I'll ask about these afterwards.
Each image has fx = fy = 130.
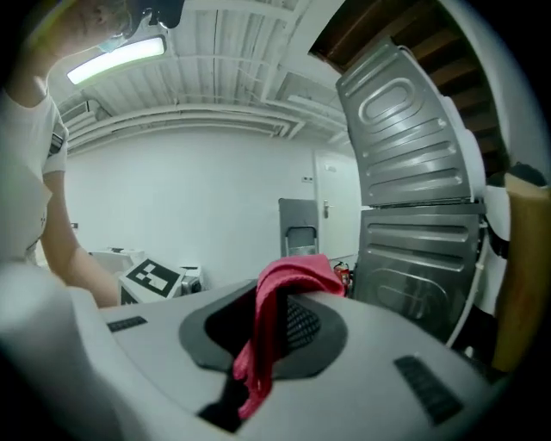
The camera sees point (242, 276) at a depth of 1.82 m.
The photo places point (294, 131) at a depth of 1.84 m.
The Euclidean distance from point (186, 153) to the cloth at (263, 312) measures 2.18 m.
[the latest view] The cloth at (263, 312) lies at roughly 0.08 m from the camera.
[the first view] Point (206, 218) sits 1.69 m from the camera.
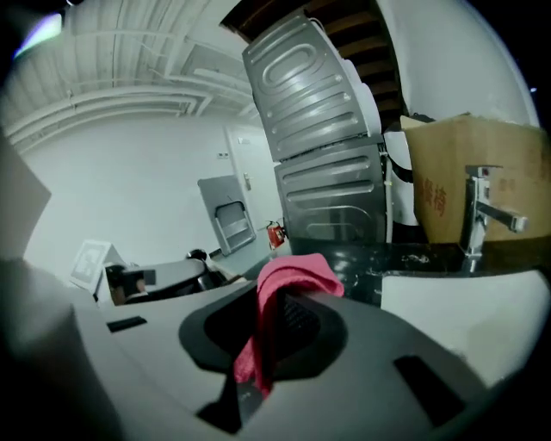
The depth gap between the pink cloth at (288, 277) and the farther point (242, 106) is 1.86 m.
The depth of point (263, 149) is 2.67 m.
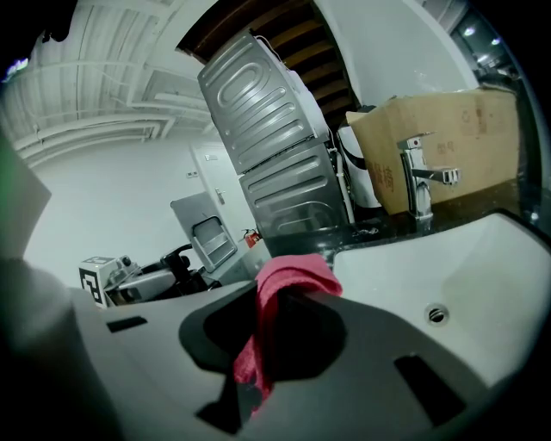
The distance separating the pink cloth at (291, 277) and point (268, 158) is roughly 0.63 m.
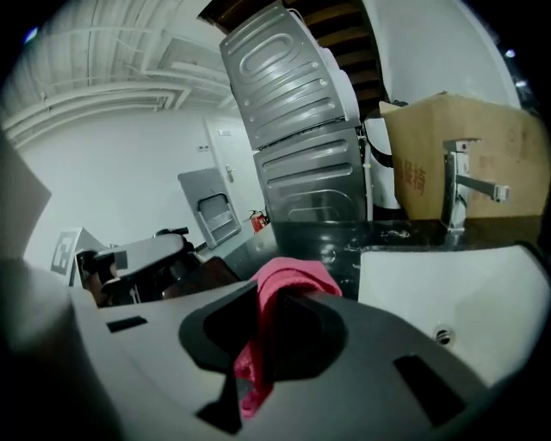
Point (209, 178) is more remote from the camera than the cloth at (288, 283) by 1.66 m.
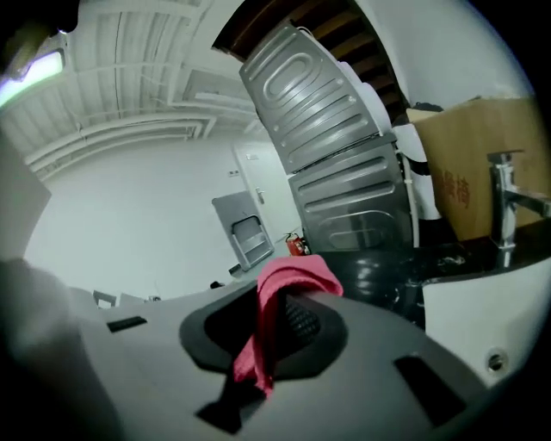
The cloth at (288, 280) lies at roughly 0.09 m from the camera.
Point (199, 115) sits 1.36 m from the camera.
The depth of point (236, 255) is 1.71 m.
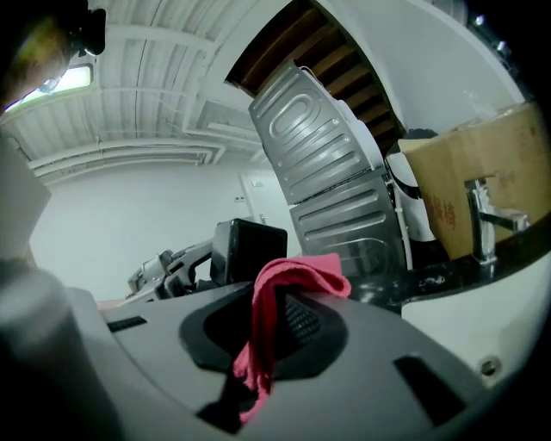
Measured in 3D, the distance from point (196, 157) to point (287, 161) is 1.89 m.
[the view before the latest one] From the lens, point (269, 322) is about 0.09 m away.
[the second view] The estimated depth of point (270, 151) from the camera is 0.65 m.
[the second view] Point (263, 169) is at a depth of 2.64 m.
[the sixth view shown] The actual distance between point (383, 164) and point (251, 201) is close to 2.21 m.
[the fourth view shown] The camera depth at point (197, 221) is 1.58 m.
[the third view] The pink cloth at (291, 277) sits 0.09 m from the camera.
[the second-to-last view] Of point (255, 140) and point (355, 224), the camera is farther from point (255, 140).
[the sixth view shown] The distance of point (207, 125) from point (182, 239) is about 1.60 m.
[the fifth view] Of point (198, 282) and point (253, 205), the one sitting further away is point (253, 205).
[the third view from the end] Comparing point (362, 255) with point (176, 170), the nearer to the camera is point (362, 255).
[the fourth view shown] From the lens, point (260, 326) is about 0.09 m away.
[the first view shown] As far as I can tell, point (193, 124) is 1.46 m from the camera.
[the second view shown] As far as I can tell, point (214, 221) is 1.68 m from the camera.
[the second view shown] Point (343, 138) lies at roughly 0.42 m from the camera.
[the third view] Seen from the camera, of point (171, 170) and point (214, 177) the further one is point (214, 177).
